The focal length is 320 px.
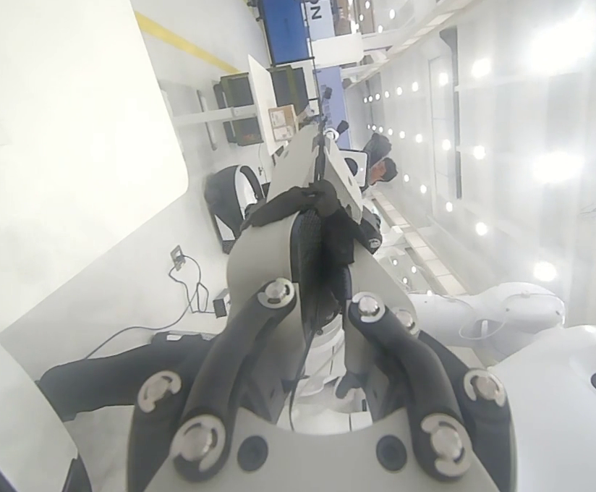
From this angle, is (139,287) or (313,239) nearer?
(313,239)

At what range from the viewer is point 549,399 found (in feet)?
1.020

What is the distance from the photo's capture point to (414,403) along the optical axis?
6.9 centimetres

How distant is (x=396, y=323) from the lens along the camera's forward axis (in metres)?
0.089

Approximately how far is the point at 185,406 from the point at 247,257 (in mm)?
56

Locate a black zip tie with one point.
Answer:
[319,202]

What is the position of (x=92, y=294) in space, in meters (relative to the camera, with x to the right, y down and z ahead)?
(-0.748, 0.167, 1.303)

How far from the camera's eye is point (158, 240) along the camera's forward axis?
5.793ft

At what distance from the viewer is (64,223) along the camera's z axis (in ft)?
1.221

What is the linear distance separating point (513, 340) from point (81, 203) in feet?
1.988

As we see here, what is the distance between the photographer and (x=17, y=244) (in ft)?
1.049

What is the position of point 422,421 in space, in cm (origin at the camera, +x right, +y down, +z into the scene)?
(2.5, 3.4, 6.5)

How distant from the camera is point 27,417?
659mm

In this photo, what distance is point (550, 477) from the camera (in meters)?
0.259

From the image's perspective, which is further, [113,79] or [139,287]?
[139,287]

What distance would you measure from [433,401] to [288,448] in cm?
3.1

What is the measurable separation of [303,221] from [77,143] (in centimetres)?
39.2

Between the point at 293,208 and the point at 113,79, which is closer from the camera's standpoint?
the point at 293,208
